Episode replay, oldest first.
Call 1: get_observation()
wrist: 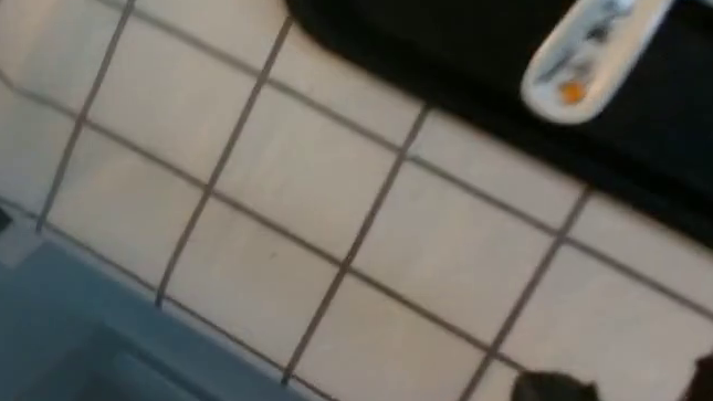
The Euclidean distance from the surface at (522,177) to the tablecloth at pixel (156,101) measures 11.6 cm.
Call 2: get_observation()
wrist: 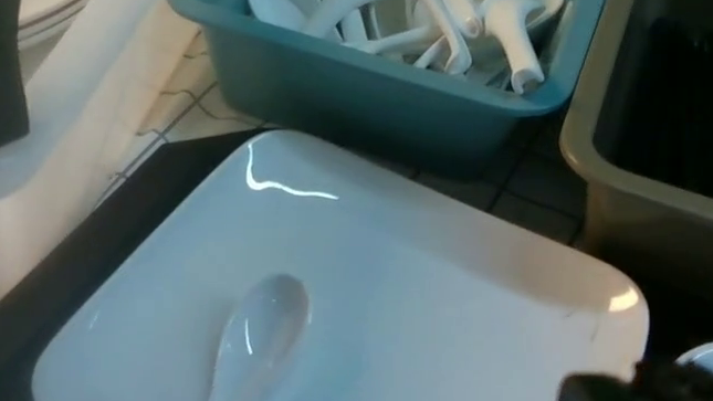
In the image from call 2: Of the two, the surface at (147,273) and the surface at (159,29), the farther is the surface at (159,29).
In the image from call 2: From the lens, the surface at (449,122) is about 55.9 cm away.
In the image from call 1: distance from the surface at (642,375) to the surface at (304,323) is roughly 9.9 cm
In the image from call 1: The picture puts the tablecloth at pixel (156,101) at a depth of 31.5 cm.
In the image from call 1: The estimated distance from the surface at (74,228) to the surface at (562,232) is 15.8 cm.
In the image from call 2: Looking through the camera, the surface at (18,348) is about 47.4 cm away.
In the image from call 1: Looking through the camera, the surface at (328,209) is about 30.6 cm away.
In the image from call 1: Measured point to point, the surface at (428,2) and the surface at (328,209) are 6.8 cm apart.
